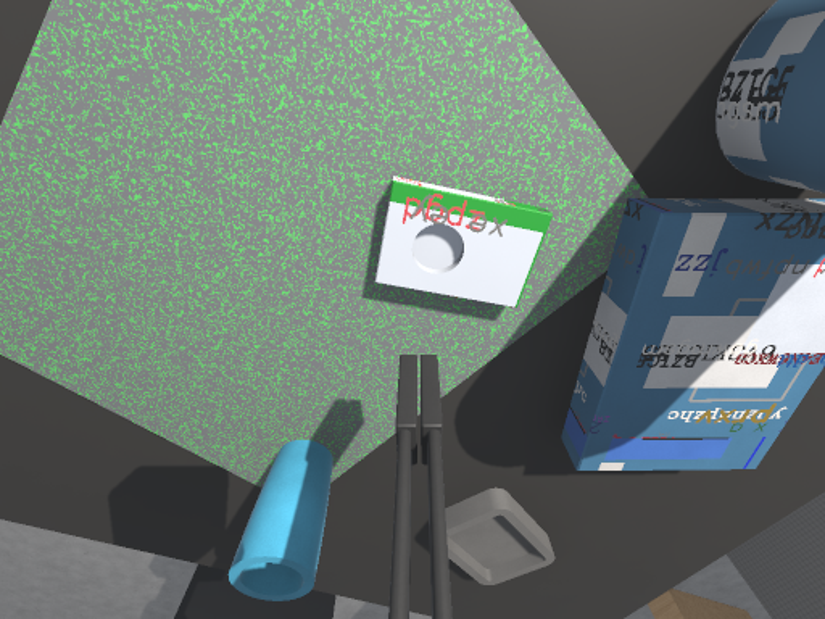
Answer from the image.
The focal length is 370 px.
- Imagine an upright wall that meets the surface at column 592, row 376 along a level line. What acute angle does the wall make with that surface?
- 0 deg
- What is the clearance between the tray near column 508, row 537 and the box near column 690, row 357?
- 5.6 centimeters
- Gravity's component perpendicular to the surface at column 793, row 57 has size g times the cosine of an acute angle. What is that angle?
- 90 deg
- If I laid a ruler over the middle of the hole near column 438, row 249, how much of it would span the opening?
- 2.1 centimeters
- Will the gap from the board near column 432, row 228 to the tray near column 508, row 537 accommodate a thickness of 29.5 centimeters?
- no
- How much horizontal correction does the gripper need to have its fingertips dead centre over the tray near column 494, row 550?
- 18.3 centimeters
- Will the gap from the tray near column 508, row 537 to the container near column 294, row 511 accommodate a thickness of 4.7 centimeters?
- yes
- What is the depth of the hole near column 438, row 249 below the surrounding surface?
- 0.5 centimeters
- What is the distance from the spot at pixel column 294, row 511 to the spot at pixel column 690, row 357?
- 19.0 centimeters
